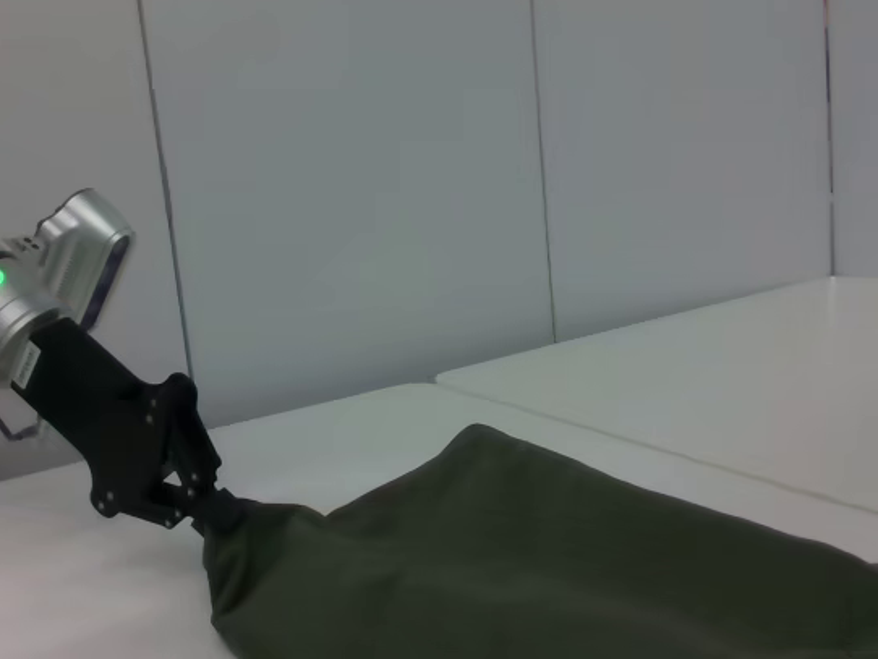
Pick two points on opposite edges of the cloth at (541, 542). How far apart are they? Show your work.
Actual size ~ 31.6 cm
Edge pixels: (206, 542), (817, 542)
Size in pixels = 817 - 206 = 611 px
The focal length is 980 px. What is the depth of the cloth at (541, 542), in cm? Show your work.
Distance = focal length * actual size / size in pixels = 980 * 31.6 / 611 = 50.7 cm
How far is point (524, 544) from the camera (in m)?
0.531
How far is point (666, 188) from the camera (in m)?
1.085
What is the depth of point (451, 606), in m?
0.468
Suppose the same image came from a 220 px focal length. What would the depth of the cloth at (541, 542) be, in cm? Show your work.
Distance = focal length * actual size / size in pixels = 220 * 31.6 / 611 = 11.4 cm
